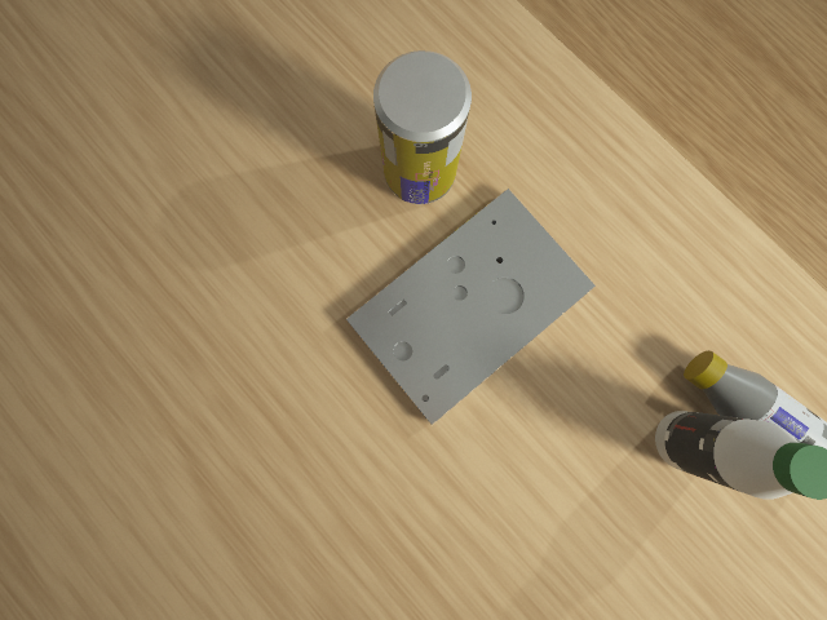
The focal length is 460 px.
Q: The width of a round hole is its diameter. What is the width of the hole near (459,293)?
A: 0.013 metres
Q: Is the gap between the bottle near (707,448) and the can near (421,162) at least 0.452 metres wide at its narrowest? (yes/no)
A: no
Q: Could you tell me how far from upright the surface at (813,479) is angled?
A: 90 degrees
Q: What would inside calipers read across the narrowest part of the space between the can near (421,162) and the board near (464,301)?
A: 0.034 metres
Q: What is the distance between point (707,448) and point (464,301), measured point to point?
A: 0.205 metres
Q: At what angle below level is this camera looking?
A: 82 degrees
